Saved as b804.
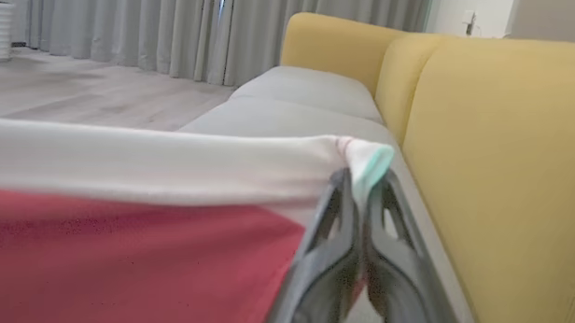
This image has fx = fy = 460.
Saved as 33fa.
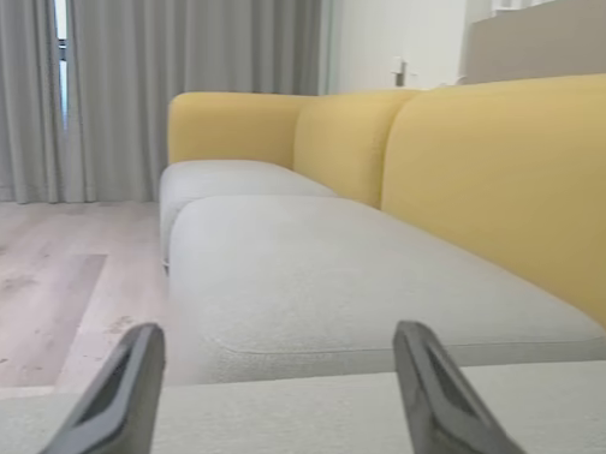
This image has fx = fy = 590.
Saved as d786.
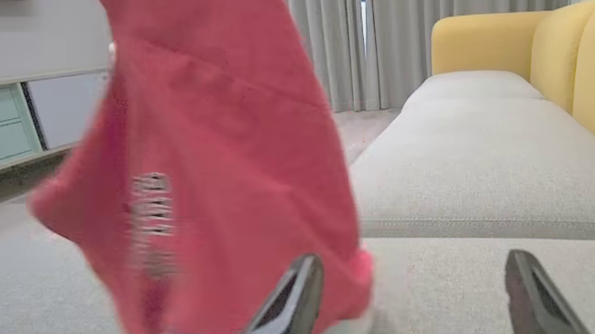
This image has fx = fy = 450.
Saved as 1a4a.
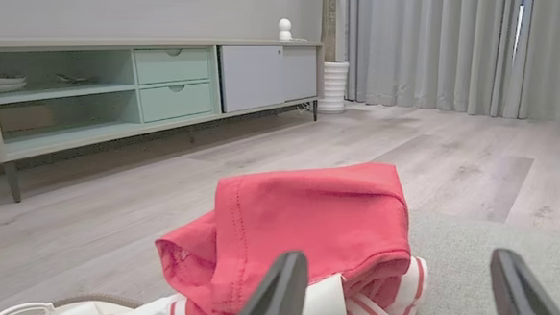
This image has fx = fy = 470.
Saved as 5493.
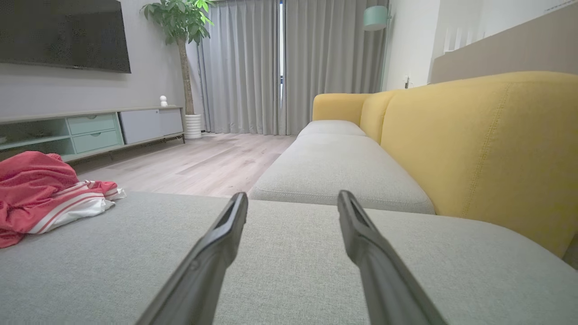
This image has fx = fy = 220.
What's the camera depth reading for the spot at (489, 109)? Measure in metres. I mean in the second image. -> 1.24
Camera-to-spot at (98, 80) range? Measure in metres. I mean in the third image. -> 2.71
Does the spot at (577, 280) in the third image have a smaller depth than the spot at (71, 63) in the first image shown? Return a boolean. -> true
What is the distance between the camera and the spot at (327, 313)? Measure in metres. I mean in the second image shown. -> 0.72
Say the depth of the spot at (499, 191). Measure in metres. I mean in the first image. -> 0.58
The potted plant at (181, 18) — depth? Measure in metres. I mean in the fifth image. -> 2.72
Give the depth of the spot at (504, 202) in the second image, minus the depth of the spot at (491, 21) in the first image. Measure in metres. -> -0.59
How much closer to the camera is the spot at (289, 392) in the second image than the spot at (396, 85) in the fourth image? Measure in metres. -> 3.48
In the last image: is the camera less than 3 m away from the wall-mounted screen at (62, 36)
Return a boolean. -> true
